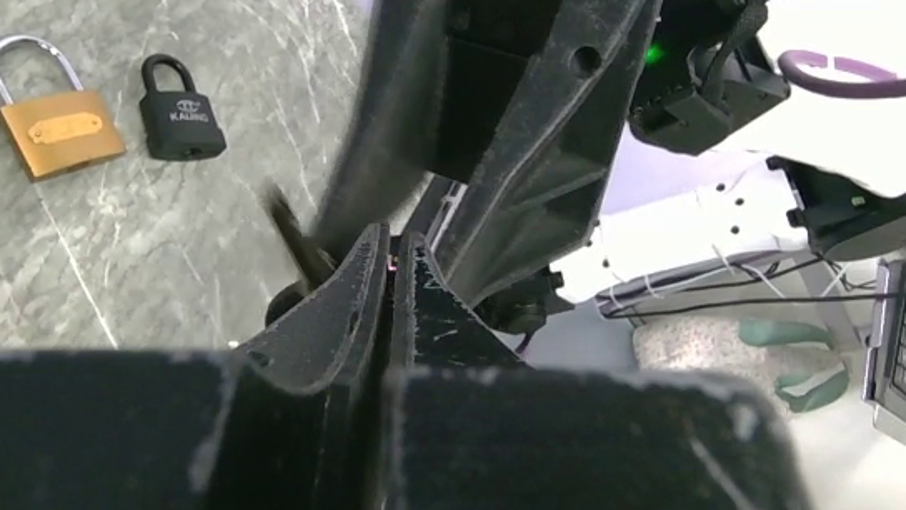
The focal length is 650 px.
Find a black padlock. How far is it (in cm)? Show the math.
Pixel: (182, 125)
Endpoints: (142, 114), (209, 101)
Span in the image = √((209 - 142)² + (114 - 101)²) = 68 px
True span ≈ 5.2 cm
Distance from the camera = focal length × true span / span in the image = 650 × 5.2 / 68 = 49.7 cm
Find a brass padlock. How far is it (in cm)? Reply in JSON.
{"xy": [64, 130], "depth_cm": 42.9}
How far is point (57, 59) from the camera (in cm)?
46.3
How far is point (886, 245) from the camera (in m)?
0.45
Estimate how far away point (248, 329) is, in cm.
49.3
